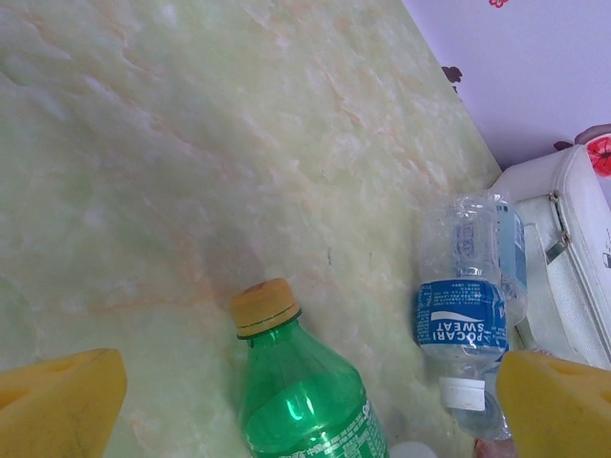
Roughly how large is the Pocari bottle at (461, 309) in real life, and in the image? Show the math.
Physical size ≈ 16.4 cm
Opposite edges: (461, 196), (461, 408)
Size in the image = 408 - 196 = 212 px
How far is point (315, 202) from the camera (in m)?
0.262
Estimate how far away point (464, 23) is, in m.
0.462
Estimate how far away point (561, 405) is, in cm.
7.0
